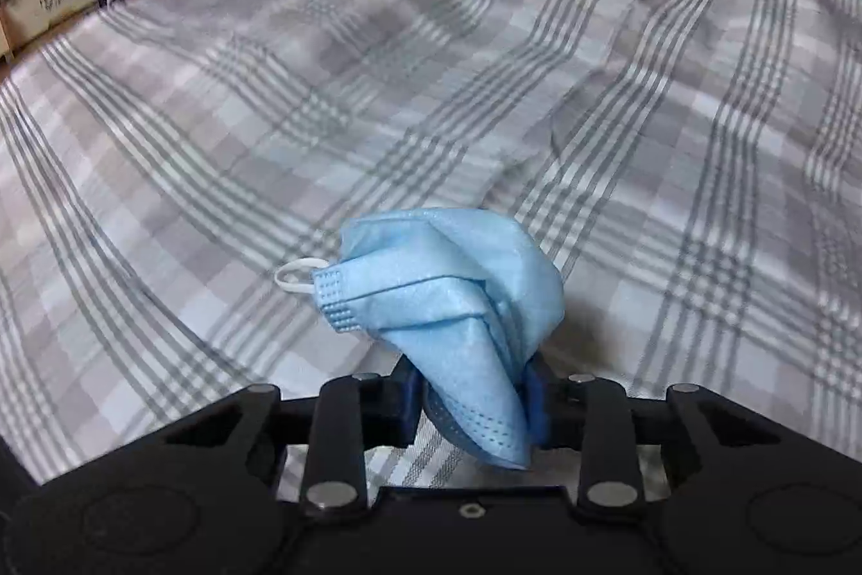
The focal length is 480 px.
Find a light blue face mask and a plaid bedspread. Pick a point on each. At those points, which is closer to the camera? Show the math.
Light blue face mask: pixel (457, 288), depth ≈ 11.1 cm
Plaid bedspread: pixel (739, 163), depth ≈ 33.2 cm
Compare the depths: 11.1 < 33.2
Closer to the camera: light blue face mask
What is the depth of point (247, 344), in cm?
21.1
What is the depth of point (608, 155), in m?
0.31
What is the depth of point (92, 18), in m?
0.42
